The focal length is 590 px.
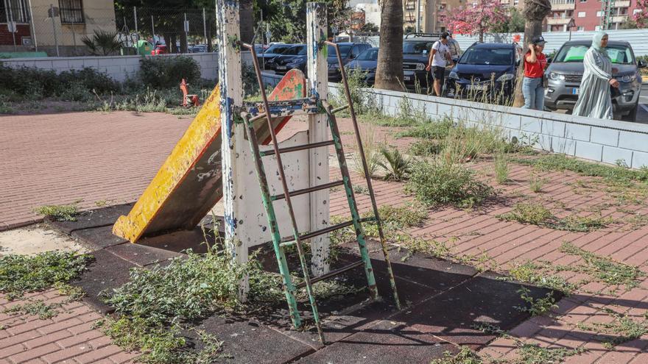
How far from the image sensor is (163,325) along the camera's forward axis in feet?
13.1

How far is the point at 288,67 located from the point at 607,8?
42.6 m

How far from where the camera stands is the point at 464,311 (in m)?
4.27

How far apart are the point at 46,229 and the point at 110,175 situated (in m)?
2.46

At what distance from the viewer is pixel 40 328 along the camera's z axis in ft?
13.2

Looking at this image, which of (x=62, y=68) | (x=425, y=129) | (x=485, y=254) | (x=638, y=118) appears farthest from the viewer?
(x=62, y=68)

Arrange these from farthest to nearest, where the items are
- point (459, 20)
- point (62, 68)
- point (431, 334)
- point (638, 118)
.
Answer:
point (459, 20), point (62, 68), point (638, 118), point (431, 334)

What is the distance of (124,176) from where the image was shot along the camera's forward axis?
8531 mm

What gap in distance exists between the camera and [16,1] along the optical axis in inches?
979

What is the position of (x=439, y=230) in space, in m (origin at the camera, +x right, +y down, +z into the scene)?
(1.19, 0.50, 6.11)

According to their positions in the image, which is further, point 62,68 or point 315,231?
point 62,68

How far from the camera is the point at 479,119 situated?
10.2 m

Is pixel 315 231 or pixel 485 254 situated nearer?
pixel 315 231

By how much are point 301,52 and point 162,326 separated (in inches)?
1038

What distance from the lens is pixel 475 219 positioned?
6.48m

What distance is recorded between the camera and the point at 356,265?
14.2 feet

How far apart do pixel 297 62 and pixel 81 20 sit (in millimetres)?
10100

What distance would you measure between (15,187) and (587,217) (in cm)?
708

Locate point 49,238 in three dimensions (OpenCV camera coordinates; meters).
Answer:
(-2.72, 0.56, 5.88)

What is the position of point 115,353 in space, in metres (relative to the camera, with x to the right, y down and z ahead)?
(-1.29, 1.07, 3.69)

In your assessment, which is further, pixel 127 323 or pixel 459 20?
pixel 459 20

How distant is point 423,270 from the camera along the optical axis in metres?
5.04

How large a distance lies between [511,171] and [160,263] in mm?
5483
